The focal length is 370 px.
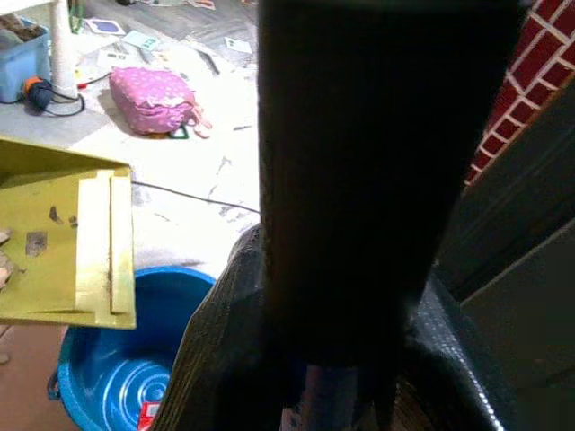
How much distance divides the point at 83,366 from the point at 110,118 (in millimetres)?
846

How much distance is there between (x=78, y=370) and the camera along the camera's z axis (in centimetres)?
54.9

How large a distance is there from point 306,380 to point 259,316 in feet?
0.049

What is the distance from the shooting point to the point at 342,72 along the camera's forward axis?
0.050 metres

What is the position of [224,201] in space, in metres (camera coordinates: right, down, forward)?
(-0.186, -0.030, 1.082)

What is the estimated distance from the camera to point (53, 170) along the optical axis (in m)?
0.537

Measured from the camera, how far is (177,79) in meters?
1.238

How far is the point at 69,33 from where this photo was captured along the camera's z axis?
41.28 inches

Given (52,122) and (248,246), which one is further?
(52,122)

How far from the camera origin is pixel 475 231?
457 millimetres

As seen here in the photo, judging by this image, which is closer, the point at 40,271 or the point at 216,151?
the point at 40,271

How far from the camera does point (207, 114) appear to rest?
1.345m

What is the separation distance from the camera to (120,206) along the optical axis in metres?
0.550

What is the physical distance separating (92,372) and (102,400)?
0.221 feet

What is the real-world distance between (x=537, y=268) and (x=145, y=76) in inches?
45.76

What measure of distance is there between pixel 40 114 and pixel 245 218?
688 millimetres

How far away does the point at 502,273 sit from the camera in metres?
0.478

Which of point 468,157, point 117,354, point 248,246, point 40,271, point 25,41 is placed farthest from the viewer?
point 25,41

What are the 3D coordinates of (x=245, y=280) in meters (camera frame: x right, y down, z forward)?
(-0.007, 0.013, 0.066)

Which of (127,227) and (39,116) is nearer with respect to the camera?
(127,227)

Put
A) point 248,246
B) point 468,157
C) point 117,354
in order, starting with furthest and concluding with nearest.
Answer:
point 117,354, point 248,246, point 468,157

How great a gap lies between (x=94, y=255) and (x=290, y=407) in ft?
1.700

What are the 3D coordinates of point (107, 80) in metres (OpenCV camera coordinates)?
(-0.640, -0.468, 1.294)
